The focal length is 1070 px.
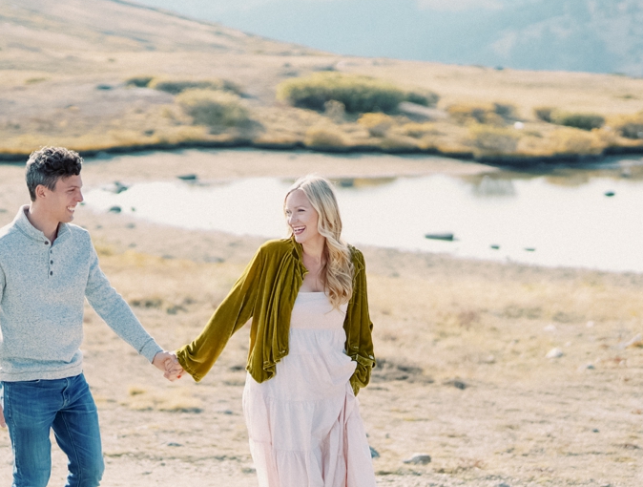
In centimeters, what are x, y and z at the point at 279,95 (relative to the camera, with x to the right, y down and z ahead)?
(-228, -787, 5693)

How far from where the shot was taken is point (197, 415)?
11.7 m

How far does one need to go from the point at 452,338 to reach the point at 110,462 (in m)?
7.21

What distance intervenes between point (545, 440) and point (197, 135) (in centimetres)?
3550

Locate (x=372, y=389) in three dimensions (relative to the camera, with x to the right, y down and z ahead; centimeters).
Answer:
(61, 177, 1313)

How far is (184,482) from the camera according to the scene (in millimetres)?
9170

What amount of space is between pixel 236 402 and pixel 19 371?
7200 mm

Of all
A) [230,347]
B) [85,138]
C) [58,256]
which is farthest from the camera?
[85,138]

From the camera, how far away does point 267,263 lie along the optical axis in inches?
216

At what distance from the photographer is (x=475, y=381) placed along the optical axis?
1385 cm

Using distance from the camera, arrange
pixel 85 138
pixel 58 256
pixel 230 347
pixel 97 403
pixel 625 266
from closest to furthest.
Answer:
pixel 58 256 → pixel 97 403 → pixel 230 347 → pixel 625 266 → pixel 85 138

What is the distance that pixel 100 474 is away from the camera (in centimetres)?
552

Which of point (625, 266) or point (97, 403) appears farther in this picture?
point (625, 266)

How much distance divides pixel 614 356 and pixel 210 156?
29264 millimetres

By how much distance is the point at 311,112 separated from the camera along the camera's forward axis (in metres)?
54.0

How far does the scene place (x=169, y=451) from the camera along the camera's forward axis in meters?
10.2

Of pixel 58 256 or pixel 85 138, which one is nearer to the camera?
pixel 58 256

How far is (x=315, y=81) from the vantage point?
187 feet

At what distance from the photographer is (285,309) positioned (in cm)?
542

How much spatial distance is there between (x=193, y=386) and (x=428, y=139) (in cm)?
3655

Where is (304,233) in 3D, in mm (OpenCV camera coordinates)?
(-87, -50, 5358)

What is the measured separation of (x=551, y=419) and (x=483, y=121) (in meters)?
44.7

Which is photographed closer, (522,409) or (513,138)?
(522,409)
